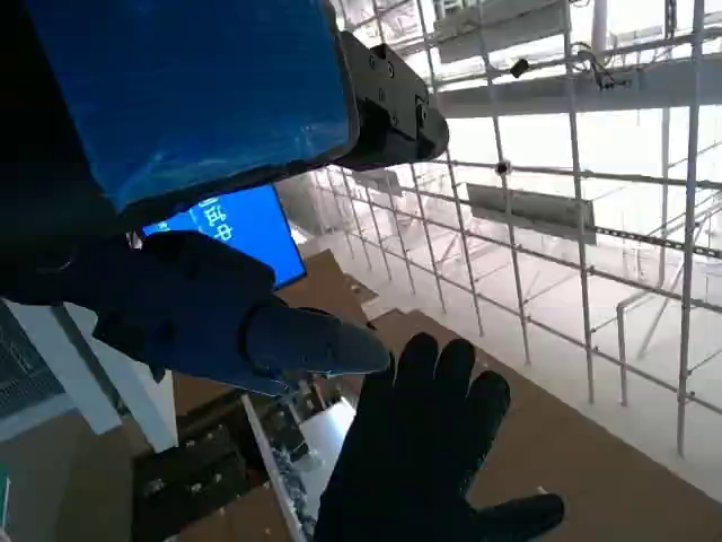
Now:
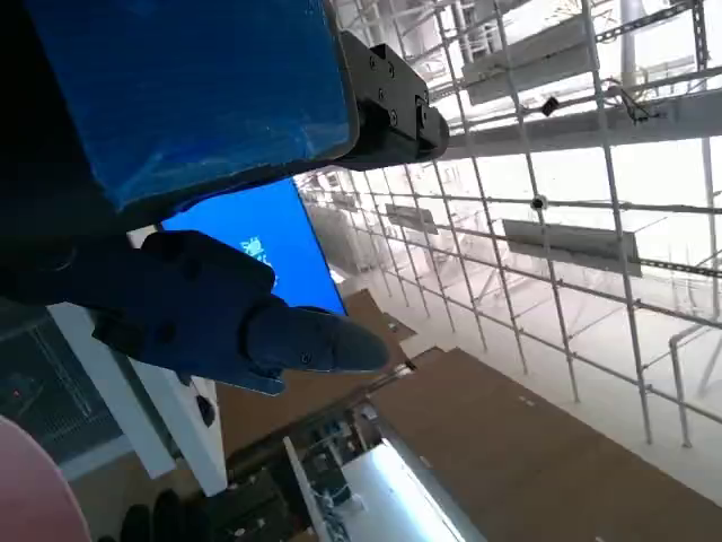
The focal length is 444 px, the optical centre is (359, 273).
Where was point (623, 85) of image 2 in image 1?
[593, 50]
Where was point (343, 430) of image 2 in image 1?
[302, 389]
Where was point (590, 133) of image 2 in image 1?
[557, 99]
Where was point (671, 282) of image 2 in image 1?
[622, 251]
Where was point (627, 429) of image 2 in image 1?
[572, 389]
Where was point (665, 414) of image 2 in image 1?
[605, 374]
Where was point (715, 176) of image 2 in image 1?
[672, 148]
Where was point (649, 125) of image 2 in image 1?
[614, 93]
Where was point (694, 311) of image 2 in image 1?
[641, 278]
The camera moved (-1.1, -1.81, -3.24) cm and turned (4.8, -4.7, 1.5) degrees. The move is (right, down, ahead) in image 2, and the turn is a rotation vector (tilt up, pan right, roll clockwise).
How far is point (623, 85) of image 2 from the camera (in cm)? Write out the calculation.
Match in image 1: (593, 50)
Lens distortion: small
With the camera's turn undone = (593, 50) rotated by (-4.8, 4.7, -1.5) degrees = (626, 79)
Parallax in y = 79 - 85 = -6 px, too small to triangulate
Estimated depth ≈ 219.9 cm
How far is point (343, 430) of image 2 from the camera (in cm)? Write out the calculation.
Match in image 1: (302, 389)
Lens distortion: small
With the camera's turn undone = (302, 389) rotated by (-4.8, 4.7, -1.5) degrees = (341, 430)
Parallax in x = 341 - 343 = -2 px, too small to triangulate
Estimated depth ≈ 334.2 cm
